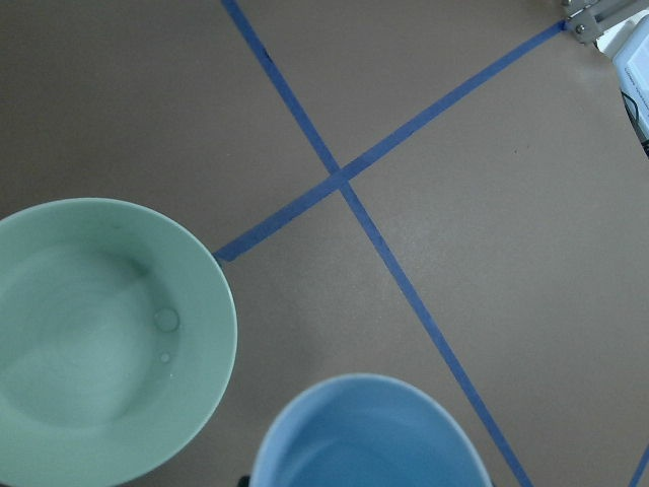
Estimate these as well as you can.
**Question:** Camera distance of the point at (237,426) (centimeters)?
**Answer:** 26.3 centimeters

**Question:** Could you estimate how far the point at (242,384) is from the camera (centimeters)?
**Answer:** 26.9 centimeters

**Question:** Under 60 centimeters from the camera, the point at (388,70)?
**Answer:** Yes

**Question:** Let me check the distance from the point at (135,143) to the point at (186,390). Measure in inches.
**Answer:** 5.4 inches

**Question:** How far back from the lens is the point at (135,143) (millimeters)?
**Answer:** 261 millimeters

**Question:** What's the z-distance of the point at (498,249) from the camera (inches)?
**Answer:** 15.5 inches

